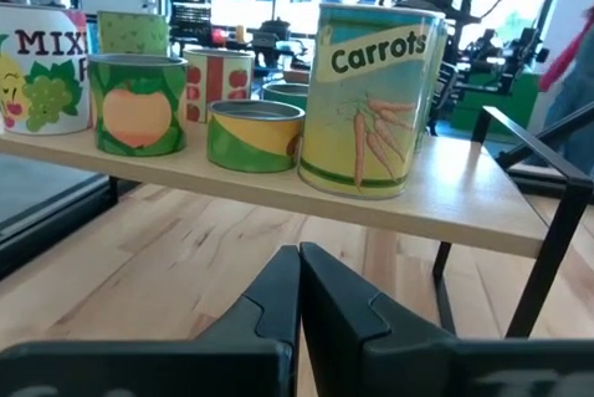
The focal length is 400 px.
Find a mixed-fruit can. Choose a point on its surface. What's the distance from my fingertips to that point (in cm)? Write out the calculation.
Where the fingertips would meet: at (296, 261), depth ≈ 11.0 cm
Mixed-fruit can: at (39, 67), depth ≈ 26.1 cm
Forward = object depth - fingertip depth = 26.1 - 11.0 = 15.1 cm
Right of the fingertips ≈ -15.4 cm
Down from the fingertips ≈ -9.9 cm
Straight-line distance = sqrt(forward^2 + right^2 + down^2) = sqrt(15.1^2 + (-15.4)^2 + (-9.9)^2) = 23.7 cm
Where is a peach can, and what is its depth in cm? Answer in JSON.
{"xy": [141, 102], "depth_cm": 24.1}
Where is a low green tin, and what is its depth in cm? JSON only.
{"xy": [254, 135], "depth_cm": 23.3}
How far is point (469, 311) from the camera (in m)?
0.363
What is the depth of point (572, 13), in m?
2.675
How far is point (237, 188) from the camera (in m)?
0.226
